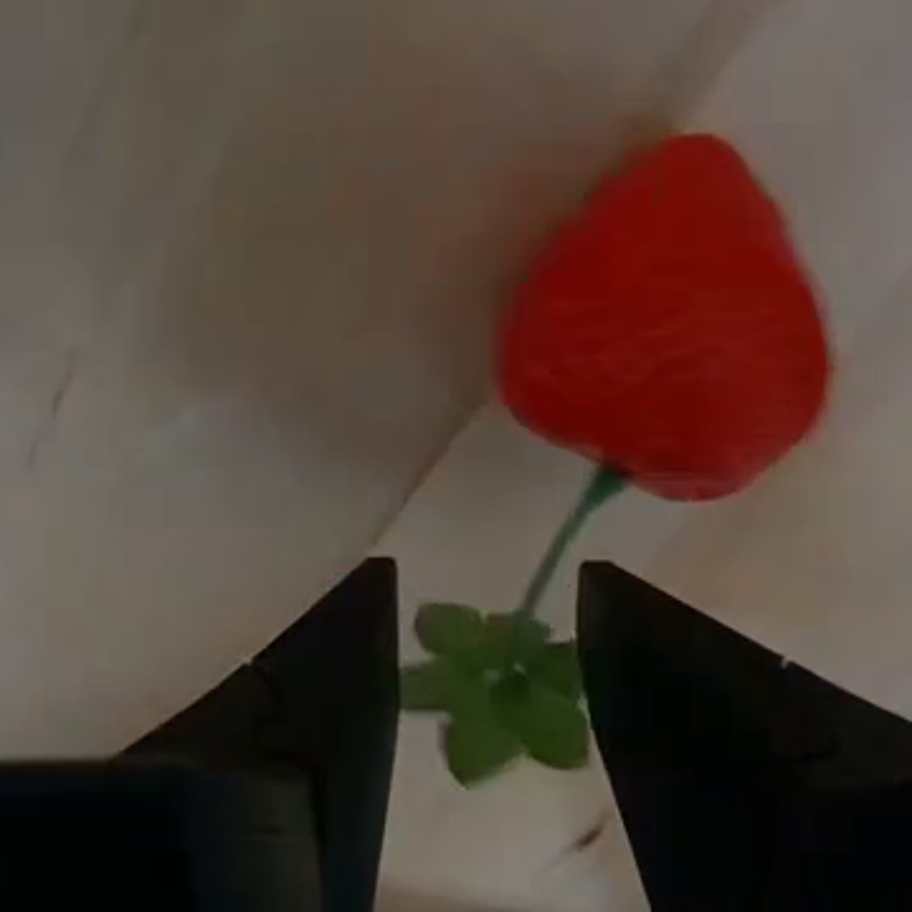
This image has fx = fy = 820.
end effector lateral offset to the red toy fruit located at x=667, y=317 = right by 1.5 centimetres
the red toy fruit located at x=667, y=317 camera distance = 8.2 centimetres
